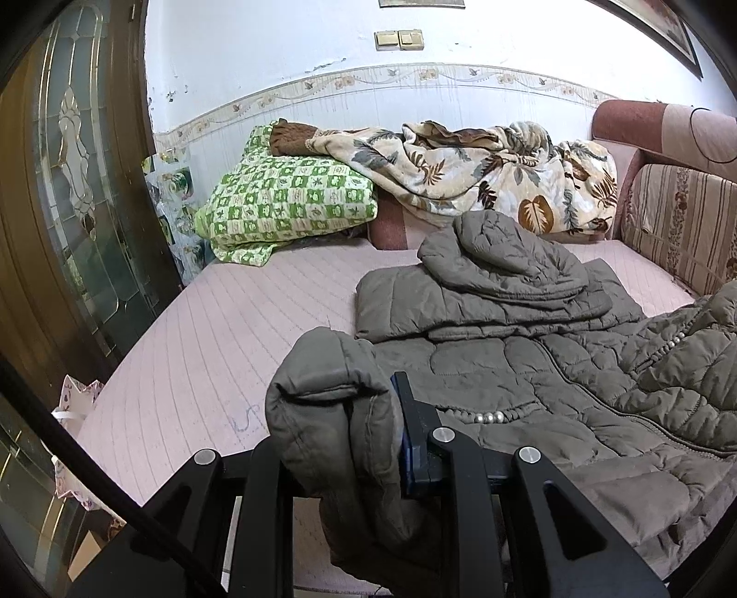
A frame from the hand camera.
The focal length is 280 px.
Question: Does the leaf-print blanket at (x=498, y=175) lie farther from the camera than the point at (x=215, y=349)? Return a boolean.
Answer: true

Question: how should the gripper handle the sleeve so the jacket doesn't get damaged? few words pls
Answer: grip gently, lift slowly, avoid snagging

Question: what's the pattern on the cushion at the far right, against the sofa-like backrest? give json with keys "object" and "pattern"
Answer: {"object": "cushion", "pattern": "vertical stripes"}

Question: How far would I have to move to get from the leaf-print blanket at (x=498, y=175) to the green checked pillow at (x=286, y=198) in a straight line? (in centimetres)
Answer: around 57.7 cm

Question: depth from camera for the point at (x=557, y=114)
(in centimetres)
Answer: around 73.3 cm

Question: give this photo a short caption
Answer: robot gripper handling clothing on a bed

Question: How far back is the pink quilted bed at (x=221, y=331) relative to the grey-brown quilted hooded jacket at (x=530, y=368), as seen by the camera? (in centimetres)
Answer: around 19.7 cm

